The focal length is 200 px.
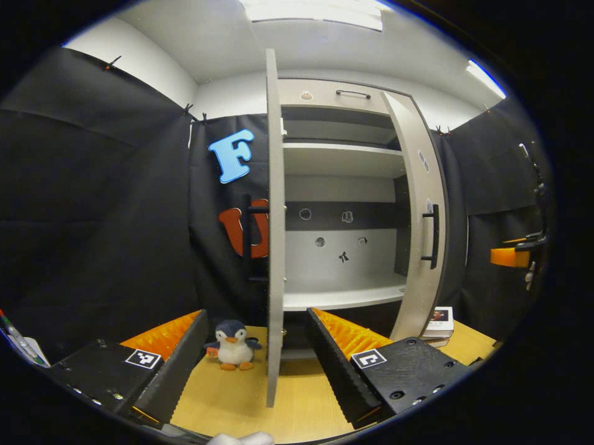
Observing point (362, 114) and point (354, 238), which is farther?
point (354, 238)

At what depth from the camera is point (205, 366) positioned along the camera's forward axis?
0.515 m

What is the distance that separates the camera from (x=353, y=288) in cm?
59.7

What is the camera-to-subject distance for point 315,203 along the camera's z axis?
71.9 cm

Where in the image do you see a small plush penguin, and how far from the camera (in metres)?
[233,345], 0.550 metres

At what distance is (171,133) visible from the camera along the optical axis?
2.397 feet

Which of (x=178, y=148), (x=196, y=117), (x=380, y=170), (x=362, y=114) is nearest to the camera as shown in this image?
(x=362, y=114)

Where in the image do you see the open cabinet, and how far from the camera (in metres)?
(342, 247), 0.727 metres

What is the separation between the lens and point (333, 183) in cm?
72.5

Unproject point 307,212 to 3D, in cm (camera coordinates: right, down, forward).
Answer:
(4.0, -4.2, 71.6)

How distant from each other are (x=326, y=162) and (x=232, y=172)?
0.580 metres

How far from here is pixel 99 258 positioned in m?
0.412

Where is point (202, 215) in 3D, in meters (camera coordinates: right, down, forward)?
(-0.488, -0.044, 0.936)

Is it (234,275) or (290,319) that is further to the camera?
(234,275)

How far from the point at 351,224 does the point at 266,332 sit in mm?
786

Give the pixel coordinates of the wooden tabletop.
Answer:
(296, 414)

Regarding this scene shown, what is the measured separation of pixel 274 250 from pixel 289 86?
0.535 meters

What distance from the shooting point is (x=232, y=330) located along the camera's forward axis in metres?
0.553

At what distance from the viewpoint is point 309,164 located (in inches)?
23.29

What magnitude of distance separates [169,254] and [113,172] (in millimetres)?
497
